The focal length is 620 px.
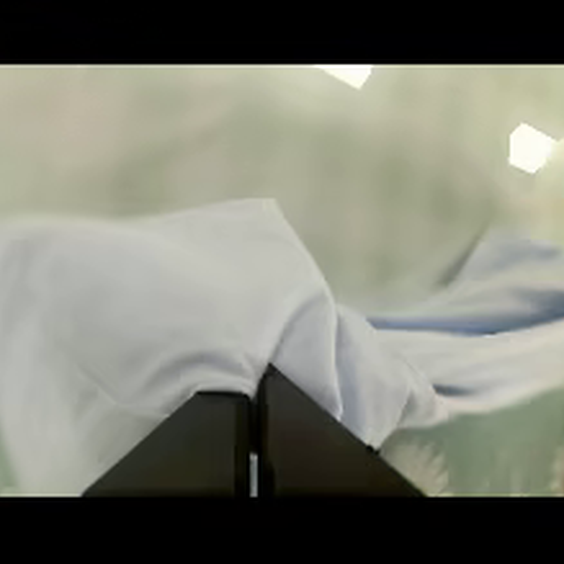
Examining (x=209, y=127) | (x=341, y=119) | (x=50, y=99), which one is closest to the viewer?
(x=50, y=99)

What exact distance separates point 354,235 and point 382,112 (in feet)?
0.355

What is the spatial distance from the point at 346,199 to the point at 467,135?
18.0cm

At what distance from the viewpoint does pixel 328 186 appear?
47.7 cm

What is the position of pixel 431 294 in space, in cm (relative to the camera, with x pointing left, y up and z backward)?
(-13.2, -1.2, -55.4)

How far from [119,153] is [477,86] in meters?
0.389

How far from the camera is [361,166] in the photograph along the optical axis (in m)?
0.502

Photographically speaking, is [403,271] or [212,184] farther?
[403,271]

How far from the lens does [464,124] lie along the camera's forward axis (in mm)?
593

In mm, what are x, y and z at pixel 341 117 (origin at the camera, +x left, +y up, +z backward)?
(-46, 128, -484)

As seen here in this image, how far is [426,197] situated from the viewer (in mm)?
557

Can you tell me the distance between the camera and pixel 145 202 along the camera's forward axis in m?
0.376

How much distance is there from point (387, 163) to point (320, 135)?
7.9 cm

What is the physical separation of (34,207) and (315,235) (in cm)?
21.0

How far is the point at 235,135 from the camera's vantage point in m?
0.419

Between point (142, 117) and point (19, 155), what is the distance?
0.260 ft

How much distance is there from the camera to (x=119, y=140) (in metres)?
0.363

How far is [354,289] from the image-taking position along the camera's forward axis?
1.618ft

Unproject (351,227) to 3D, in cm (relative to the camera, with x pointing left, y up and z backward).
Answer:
(-5.5, 4.3, -49.5)

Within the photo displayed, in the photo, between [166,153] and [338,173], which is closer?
[166,153]

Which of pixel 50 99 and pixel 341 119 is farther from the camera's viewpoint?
pixel 341 119

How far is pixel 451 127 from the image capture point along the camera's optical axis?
1.899ft

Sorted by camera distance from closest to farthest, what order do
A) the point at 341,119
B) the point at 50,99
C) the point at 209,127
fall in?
1. the point at 50,99
2. the point at 209,127
3. the point at 341,119
